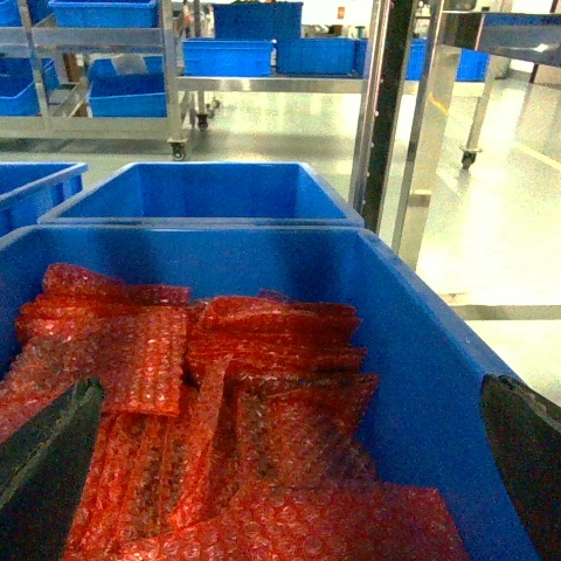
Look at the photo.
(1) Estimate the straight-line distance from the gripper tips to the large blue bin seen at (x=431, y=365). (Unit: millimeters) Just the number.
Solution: 202
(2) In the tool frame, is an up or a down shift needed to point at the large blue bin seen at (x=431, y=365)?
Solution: down
